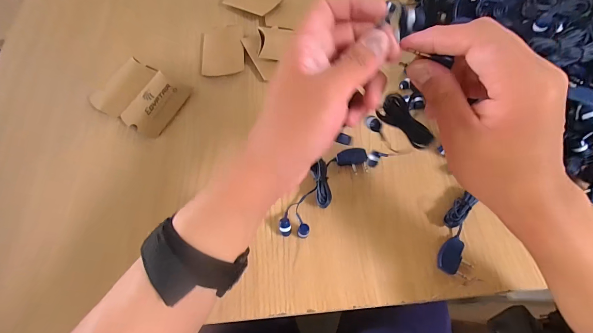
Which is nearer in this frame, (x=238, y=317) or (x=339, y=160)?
(x=238, y=317)

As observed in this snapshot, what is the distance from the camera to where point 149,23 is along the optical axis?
44.5 cm

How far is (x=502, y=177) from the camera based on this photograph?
177mm

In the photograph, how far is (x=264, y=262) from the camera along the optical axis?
0.297 meters

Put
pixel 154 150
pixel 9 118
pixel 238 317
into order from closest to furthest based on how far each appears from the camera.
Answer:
pixel 238 317, pixel 154 150, pixel 9 118

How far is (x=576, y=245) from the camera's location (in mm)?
183

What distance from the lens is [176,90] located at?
1.252 feet

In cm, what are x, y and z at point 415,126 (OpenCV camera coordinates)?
(10.5, -3.6, 25.8)

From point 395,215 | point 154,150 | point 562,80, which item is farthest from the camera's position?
point 154,150

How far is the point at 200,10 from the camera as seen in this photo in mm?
461

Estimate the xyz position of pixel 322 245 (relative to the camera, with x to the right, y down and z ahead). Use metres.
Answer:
(0.027, 0.082, 0.301)

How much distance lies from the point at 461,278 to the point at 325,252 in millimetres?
132

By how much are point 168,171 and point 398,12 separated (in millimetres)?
397

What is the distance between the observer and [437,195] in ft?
1.038

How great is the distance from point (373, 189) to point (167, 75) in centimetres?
30.5

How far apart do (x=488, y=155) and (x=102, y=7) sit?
0.555 meters

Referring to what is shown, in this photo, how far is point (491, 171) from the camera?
18.0 cm

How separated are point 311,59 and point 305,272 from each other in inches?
8.09

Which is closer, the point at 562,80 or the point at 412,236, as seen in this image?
the point at 562,80

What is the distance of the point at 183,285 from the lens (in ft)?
0.582

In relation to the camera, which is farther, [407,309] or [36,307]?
[407,309]

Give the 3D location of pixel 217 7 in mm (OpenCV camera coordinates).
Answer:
(-125, -252, 461)

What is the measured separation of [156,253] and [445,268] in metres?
0.256
